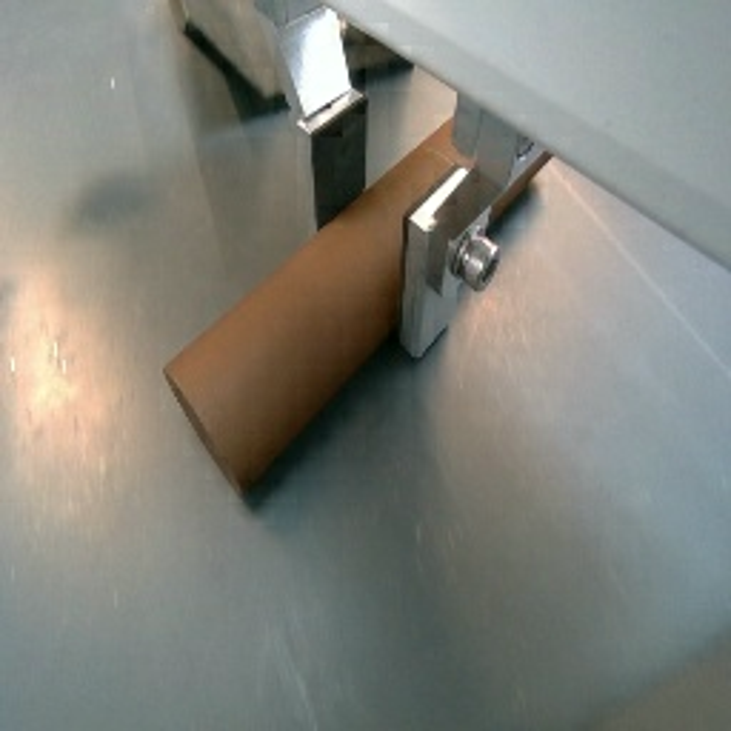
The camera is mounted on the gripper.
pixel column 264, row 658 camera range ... 103 millimeters.
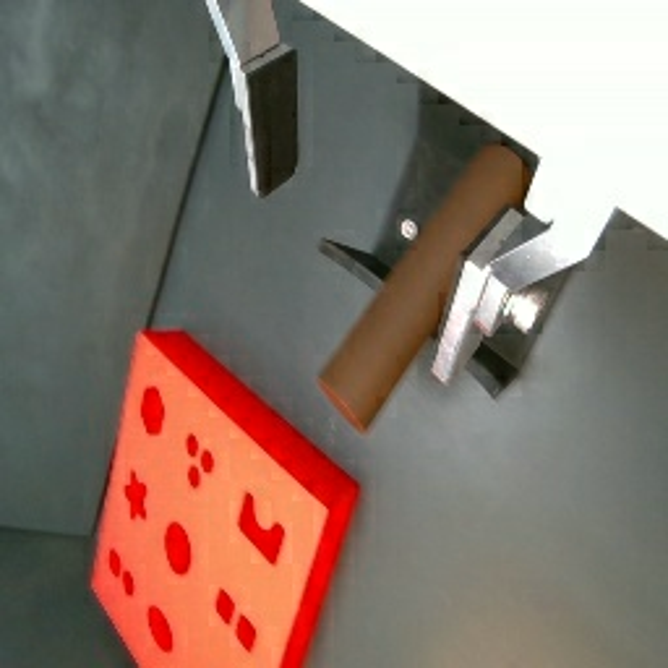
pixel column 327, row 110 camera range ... 331 millimeters.
